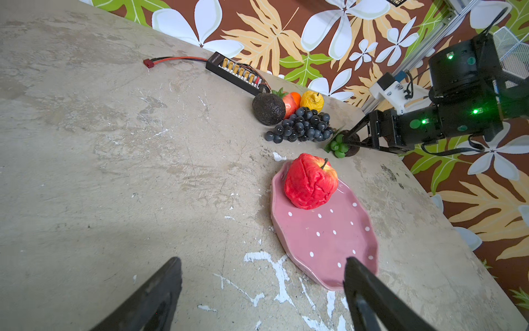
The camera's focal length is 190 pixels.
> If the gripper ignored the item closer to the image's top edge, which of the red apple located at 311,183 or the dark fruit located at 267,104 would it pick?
the red apple
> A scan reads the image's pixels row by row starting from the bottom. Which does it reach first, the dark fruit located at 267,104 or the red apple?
the red apple
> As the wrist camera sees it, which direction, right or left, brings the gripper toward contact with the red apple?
right
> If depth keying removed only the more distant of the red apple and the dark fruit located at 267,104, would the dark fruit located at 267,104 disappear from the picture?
yes
